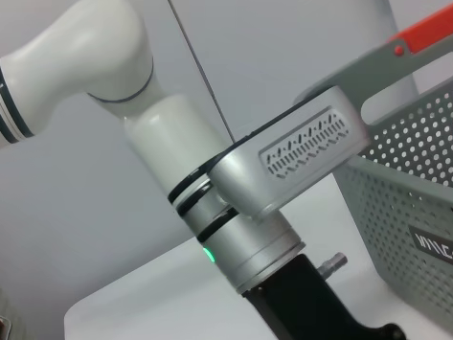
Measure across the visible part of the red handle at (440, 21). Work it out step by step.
Real size: about 2.3 cm
Edges: (436, 13), (448, 35)
Size in the image = sqrt((448 - 436)^2 + (35 - 13)^2) = 25 px
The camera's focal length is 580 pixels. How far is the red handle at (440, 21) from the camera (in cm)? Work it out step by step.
Distance from the camera = focal length * real size / size in the image = 580 * 2.3 / 25 = 53.4 cm
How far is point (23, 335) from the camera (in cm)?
246.0
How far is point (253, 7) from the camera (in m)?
0.772
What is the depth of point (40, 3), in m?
0.716
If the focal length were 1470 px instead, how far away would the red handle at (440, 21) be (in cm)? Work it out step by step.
Distance from the camera = focal length * real size / size in the image = 1470 * 2.3 / 25 = 135.2 cm
